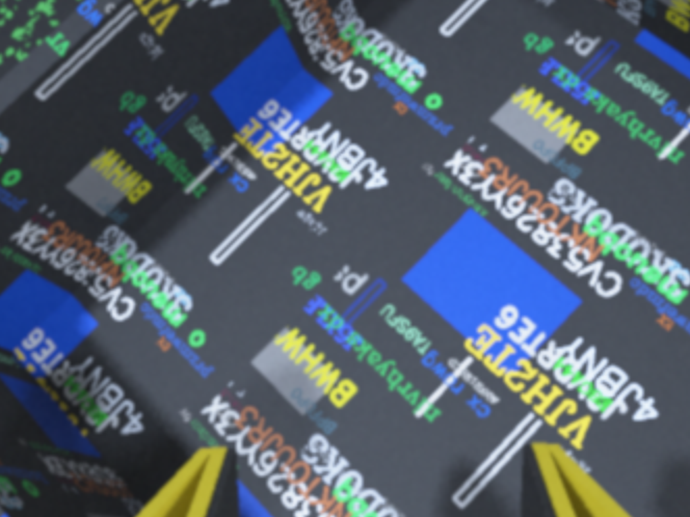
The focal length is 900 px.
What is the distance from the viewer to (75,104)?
171mm

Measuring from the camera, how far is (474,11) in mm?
212

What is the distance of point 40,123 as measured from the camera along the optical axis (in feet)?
0.549

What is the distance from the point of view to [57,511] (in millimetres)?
152

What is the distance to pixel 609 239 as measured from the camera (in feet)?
0.617

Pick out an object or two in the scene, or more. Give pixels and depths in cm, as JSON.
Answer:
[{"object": "bin", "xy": [489, 246], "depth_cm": 19.3}]

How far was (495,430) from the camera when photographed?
18.1 cm

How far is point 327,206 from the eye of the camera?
204 mm
